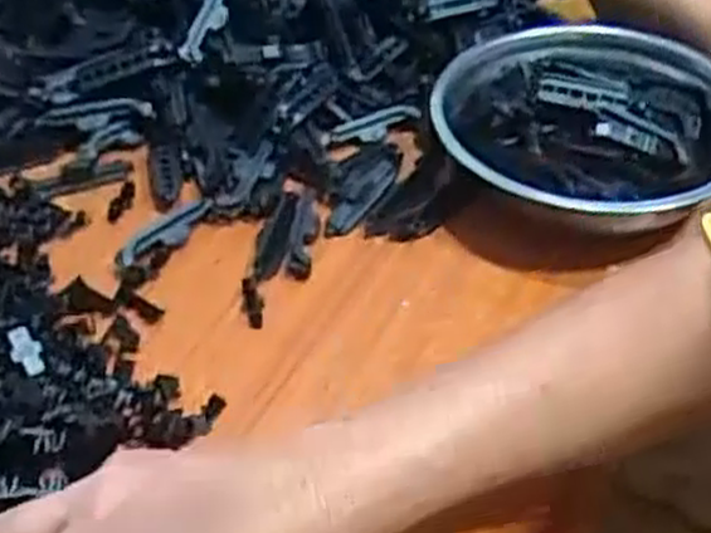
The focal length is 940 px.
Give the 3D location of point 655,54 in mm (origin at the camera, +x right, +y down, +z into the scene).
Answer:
(209, -148, 642)

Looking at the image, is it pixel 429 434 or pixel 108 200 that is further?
pixel 108 200

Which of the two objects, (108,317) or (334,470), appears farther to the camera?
(108,317)

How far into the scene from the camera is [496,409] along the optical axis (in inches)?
14.83

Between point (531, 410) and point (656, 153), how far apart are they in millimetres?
260

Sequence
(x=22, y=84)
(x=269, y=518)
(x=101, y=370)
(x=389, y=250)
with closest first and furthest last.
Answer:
(x=269, y=518)
(x=101, y=370)
(x=389, y=250)
(x=22, y=84)

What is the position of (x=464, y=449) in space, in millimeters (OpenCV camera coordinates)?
(44, 73, 374)

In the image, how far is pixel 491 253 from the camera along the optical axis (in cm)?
58.9

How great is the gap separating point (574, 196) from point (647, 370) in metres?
0.167

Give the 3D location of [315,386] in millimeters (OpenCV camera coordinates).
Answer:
(-21, 64, 507)

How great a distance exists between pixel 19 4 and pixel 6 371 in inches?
12.85

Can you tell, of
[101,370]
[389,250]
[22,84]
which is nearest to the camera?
[101,370]

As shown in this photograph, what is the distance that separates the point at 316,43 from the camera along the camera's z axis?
2.241 ft

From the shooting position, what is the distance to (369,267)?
1.894 feet

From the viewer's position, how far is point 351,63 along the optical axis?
27.46 inches

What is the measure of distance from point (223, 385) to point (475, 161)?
7.55 inches

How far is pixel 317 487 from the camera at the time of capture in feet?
1.213

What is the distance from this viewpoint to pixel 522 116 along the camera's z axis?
57.8 cm

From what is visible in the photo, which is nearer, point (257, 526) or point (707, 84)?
point (257, 526)

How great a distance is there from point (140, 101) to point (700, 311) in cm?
42.2

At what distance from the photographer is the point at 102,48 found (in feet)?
2.198

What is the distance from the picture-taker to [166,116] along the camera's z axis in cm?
65.7

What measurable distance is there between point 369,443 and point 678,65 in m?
0.391
